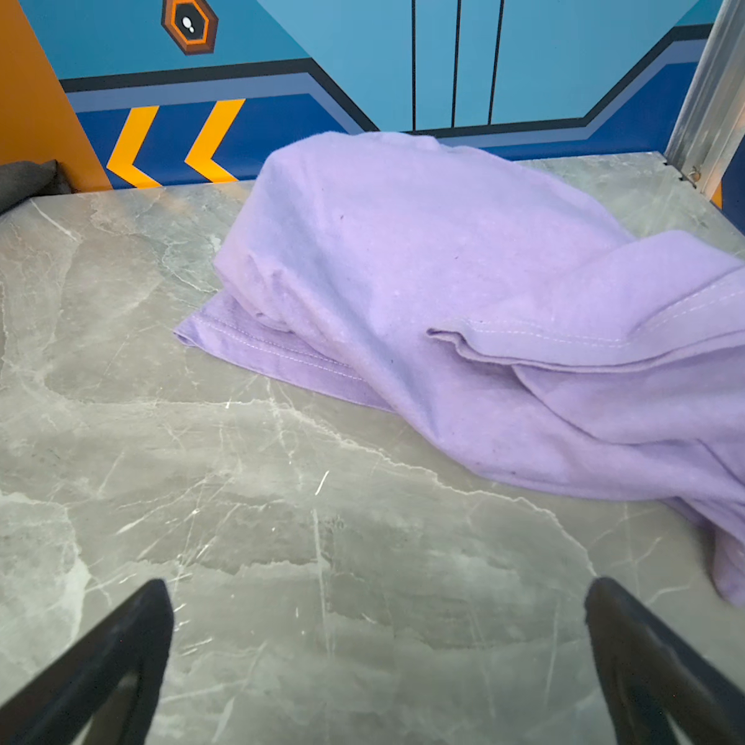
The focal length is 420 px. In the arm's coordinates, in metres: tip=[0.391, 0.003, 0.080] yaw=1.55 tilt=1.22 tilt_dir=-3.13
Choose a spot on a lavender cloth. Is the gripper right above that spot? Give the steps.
Lavender cloth: at (605, 365)
Spot straight below the gripper: (390, 664)
Error right in the picture ≈ 0.085 m
Error up in the picture ≈ 0.078 m
Picture right, in the arm's axes = (cos(yaw), sin(yaw)) = (cos(1.55), sin(1.55)) = (0.021, 1.000)
Picture up, in the arm's axes = (-sin(yaw), cos(yaw)) = (-1.000, 0.021)
Move = error right · picture right + error up · picture up = 0.085 · (0.021, 1.000) + 0.078 · (-1.000, 0.021) = (-0.076, 0.087) m
Target = tip + move = (0.391, 0.003) + (-0.076, 0.087) = (0.315, 0.090) m
Distance to move = √((-0.076)² + 0.087²) = 0.116 m
Lined up (within 0.02 m)? 0.116 ≥ 0.02, so no
